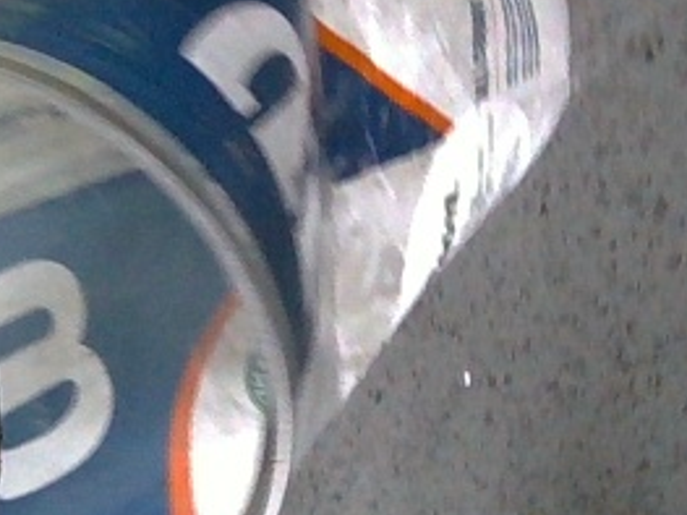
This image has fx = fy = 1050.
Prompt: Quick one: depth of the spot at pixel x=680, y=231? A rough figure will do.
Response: 30 centimeters

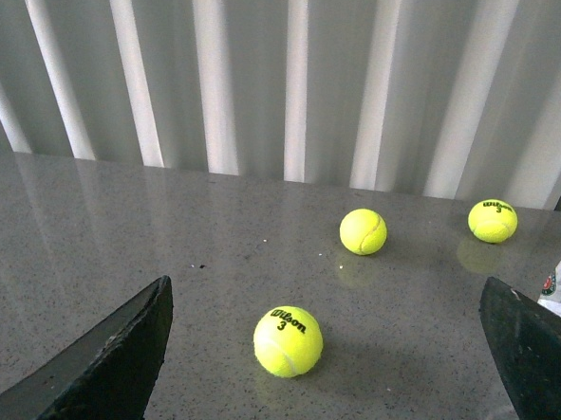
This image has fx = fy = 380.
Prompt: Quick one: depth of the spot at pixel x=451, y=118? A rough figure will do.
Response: 64 centimeters

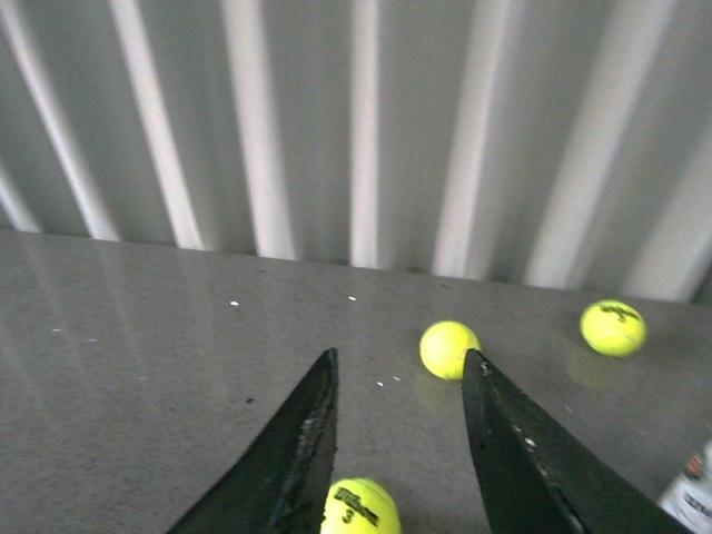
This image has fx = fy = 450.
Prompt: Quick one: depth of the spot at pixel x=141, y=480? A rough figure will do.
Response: 41 centimeters

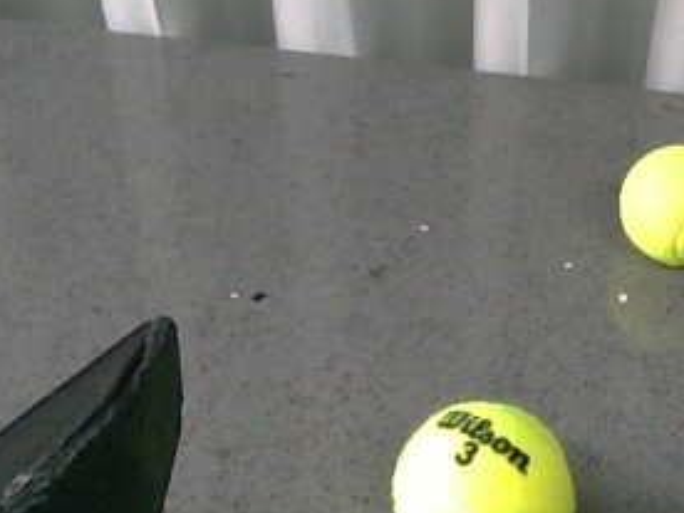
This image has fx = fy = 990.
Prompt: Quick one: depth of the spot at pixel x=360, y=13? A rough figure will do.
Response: 75 centimeters

